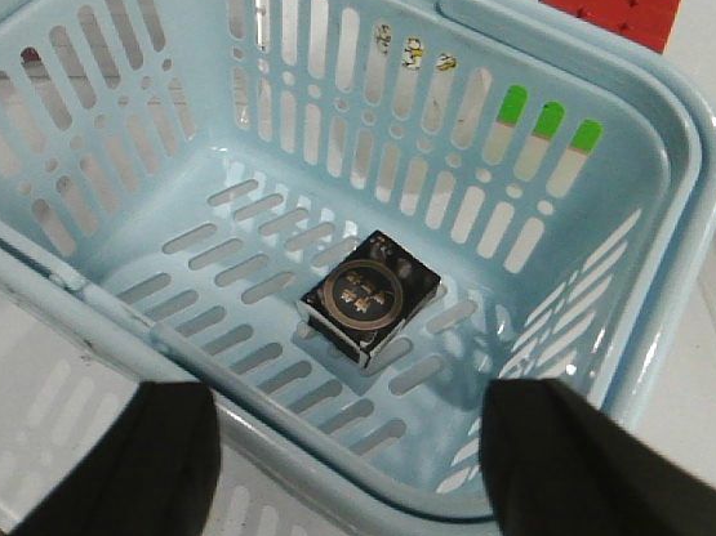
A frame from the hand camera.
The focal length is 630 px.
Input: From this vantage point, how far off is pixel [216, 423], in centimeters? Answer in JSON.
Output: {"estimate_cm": 11.0}
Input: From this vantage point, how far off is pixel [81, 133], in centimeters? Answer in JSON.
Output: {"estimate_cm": 35.1}
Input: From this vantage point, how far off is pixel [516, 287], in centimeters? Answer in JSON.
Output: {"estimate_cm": 40.8}
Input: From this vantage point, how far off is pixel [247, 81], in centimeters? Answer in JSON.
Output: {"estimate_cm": 40.6}
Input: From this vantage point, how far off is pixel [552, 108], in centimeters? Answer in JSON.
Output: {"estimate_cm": 31.0}
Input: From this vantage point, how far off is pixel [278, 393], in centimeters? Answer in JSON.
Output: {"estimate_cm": 37.7}
